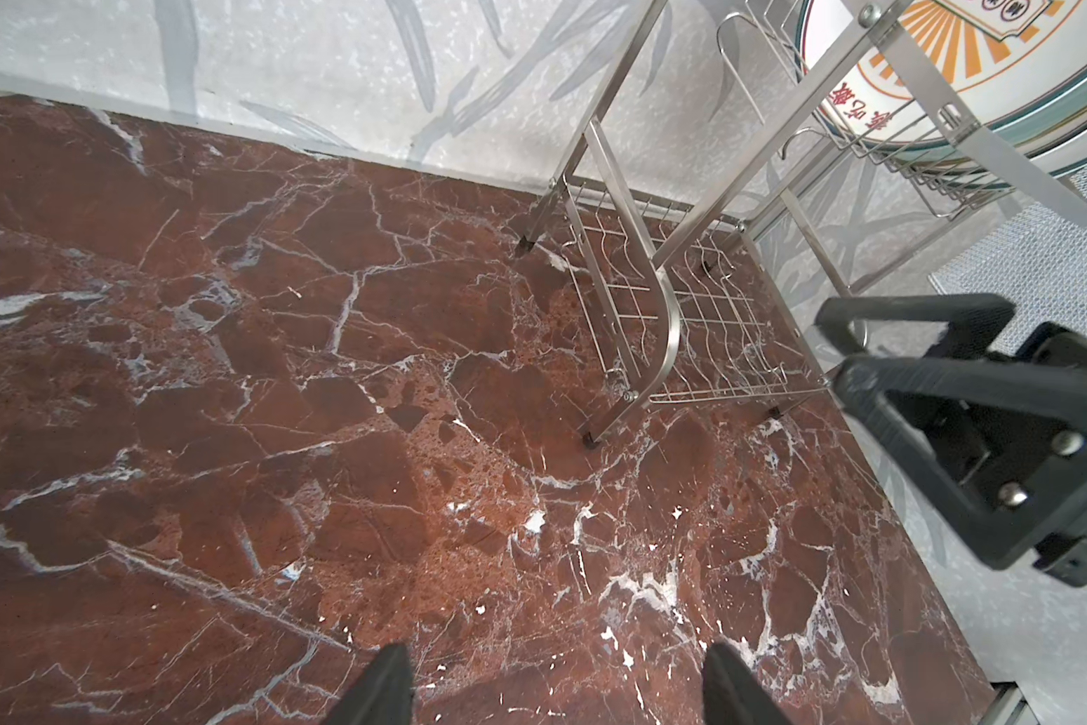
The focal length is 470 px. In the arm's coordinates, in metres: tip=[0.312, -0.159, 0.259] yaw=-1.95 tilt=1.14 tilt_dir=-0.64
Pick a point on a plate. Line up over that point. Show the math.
Plate: at (1036, 49)
Where the gripper would land: (360, 721)
Error right in the picture: about 0.247 m
Error up in the picture: about 0.300 m
Picture right, in the arm's axes = (cos(yaw), sin(yaw)) = (cos(-1.95), sin(-1.95)) = (-0.370, -0.929)
Picture up, in the arm's axes = (-sin(yaw), cos(yaw)) = (0.929, -0.370)
Move = error right * picture right + error up * picture up = 0.247 * (-0.370, -0.929) + 0.300 * (0.929, -0.370) = (0.187, -0.340) m
Goal = tip + move = (0.312, -0.159) + (0.187, -0.340) = (0.499, -0.499) m
Length of the move = sqrt(0.187^2 + (-0.340)^2) = 0.388 m
Lined up to begin with (within 0.02 m)? 0.388 >= 0.02, so no
